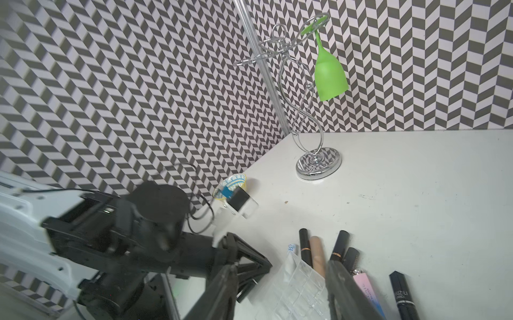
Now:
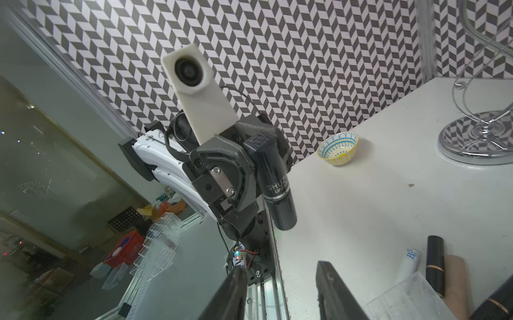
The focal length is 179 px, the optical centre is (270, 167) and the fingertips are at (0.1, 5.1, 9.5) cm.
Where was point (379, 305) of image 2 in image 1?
[276, 298]
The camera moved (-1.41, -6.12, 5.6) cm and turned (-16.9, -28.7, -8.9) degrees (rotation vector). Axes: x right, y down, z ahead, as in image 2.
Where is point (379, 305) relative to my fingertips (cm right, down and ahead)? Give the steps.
Same point in image 1: (276, 298)
Lens distortion: small
Without the rotation = (276, 298) rotated by (16.9, 28.7, 8.9) degrees = (350, 245)
Shift in y = 245 - 305 = -60 px
Pixels from centre = 245 - 167 = 78 px
Depth = (focal length · move down - pixels from centre · move ahead) / shift = (179 · (-6.12) - 78 · 5.6) / (-60) = (-1095.48 - 436.8) / (-60) = -1532.28 / (-60) = 25.5 cm
Right of the camera ≈ 15.5 cm
Down from the camera ≈ 18.4 cm
Offset = (right, down, depth) - fingertips = (15.5, 18.4, 25.5) - (0.1, 5.1, 9.5) = (15.4, 13.3, 16.0) cm
Between the fingers? no
